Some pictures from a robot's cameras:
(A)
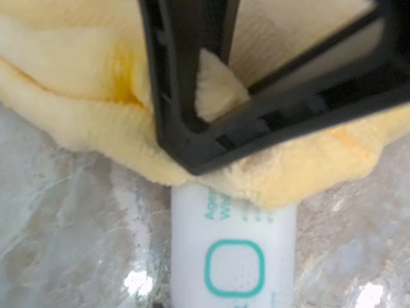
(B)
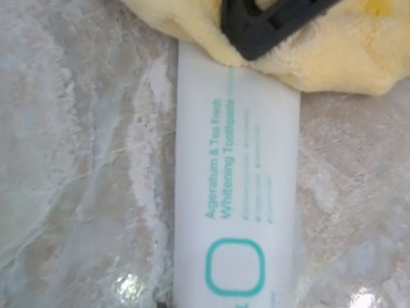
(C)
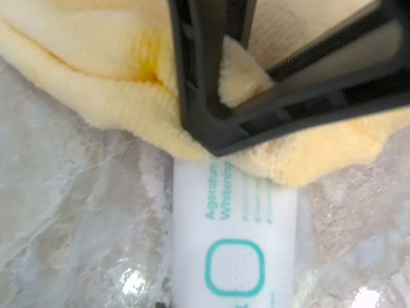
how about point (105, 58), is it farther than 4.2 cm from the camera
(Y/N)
Y
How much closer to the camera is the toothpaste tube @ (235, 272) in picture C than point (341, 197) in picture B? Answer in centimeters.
3.4
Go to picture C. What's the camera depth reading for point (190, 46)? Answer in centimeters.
8.2
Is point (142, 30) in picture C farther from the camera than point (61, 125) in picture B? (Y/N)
N
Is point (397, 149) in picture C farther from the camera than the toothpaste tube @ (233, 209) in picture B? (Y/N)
Y
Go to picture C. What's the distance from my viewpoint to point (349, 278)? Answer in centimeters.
10.9
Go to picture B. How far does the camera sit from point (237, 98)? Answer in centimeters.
10.9
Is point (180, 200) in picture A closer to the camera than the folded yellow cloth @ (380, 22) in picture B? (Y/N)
Y
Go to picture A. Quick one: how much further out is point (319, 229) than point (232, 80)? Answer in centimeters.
2.8
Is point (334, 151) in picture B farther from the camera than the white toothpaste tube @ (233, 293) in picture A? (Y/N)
Y
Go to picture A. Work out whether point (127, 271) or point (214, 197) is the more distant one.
point (127, 271)
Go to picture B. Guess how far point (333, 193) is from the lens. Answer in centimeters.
12.0
